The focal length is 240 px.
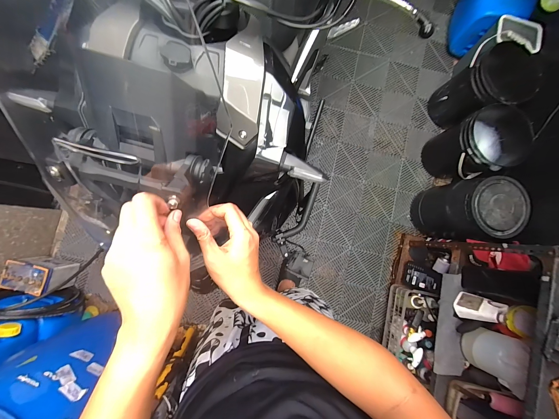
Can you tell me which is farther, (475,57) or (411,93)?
(411,93)

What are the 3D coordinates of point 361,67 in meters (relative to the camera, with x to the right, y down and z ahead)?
(0.501, -0.867, 1.460)

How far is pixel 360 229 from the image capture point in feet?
4.63

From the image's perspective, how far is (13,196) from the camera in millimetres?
1101

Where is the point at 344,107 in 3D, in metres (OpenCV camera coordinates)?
(0.392, -0.617, 1.451)

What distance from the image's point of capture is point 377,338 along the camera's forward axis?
1348 mm

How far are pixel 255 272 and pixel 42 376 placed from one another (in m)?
0.85

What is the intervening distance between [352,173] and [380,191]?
0.640ft

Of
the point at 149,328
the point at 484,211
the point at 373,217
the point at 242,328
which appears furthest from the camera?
the point at 373,217

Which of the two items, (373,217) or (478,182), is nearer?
(478,182)

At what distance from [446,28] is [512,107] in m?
0.76

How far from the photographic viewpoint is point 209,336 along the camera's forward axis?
23.30 inches

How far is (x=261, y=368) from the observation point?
389 millimetres

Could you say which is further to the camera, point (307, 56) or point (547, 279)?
point (307, 56)

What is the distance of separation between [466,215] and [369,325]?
0.77 meters

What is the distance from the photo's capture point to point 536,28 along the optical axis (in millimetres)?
1071

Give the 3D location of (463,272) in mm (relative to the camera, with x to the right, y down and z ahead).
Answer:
(733, 250, 954)

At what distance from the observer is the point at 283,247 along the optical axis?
2.460 feet

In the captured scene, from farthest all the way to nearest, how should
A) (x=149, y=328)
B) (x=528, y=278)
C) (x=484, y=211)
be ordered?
1. (x=484, y=211)
2. (x=528, y=278)
3. (x=149, y=328)

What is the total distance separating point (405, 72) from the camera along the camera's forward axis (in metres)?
1.46

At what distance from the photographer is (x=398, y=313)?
1210mm

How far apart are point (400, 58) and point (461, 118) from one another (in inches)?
23.31

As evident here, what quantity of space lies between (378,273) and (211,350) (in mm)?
1131
